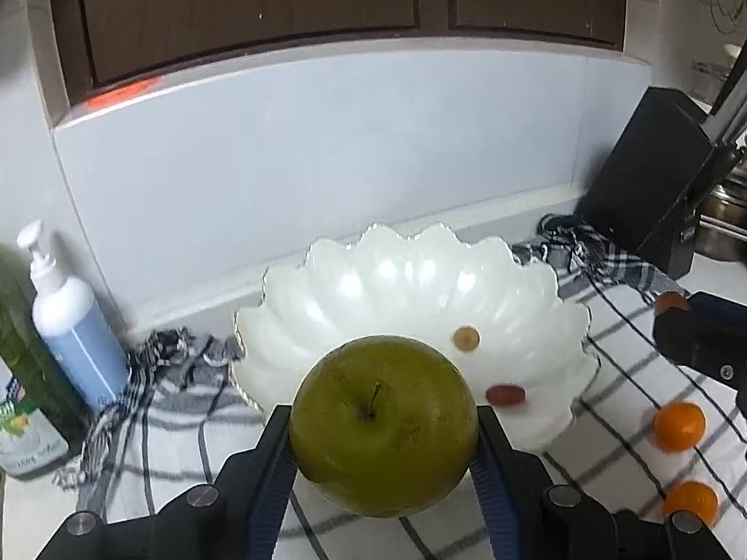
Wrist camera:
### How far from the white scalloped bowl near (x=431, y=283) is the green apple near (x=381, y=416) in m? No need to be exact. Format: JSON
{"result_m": 0.34}

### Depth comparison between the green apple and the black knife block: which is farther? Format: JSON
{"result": "black knife block"}

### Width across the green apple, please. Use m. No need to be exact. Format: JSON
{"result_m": 0.04}

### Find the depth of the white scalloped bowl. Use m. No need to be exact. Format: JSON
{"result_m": 0.43}

